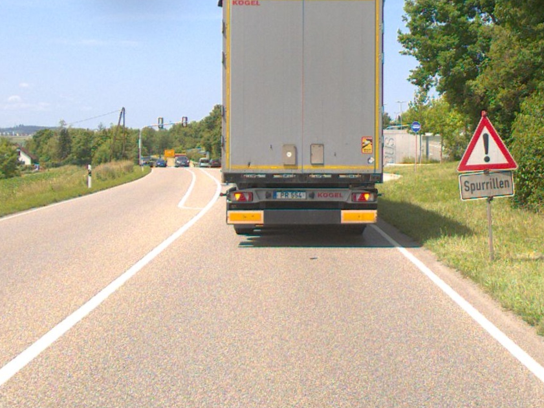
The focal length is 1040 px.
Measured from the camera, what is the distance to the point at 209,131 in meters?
15.7

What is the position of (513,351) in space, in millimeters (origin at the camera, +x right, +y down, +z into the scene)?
(1866, 1083, 8023)

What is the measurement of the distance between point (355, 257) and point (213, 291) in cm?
388

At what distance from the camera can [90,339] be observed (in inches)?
333

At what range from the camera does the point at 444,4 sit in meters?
43.8

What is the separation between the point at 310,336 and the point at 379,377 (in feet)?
5.29

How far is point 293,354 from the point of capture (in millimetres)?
7824

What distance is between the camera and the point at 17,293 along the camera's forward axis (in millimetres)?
11485

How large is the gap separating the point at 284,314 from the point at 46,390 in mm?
3467

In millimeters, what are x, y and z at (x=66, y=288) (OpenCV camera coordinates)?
(-2272, 884, 11777)

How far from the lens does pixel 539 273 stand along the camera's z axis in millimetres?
11876

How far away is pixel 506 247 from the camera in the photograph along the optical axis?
1551 cm

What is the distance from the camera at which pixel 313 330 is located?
349 inches

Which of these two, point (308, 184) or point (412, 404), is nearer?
point (412, 404)

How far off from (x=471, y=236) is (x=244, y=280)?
5.60 metres

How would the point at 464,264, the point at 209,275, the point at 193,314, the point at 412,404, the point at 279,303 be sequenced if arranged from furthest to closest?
the point at 464,264 > the point at 209,275 > the point at 279,303 > the point at 193,314 > the point at 412,404

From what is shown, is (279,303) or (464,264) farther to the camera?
(464,264)

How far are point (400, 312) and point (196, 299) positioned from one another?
2154 millimetres

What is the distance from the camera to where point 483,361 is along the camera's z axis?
758 centimetres

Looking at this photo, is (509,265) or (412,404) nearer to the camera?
(412,404)

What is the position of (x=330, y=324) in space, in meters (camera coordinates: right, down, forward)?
(0.51, 1.00, 9.14)

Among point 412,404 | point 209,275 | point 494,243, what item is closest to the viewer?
point 412,404

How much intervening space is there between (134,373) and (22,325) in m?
2.36
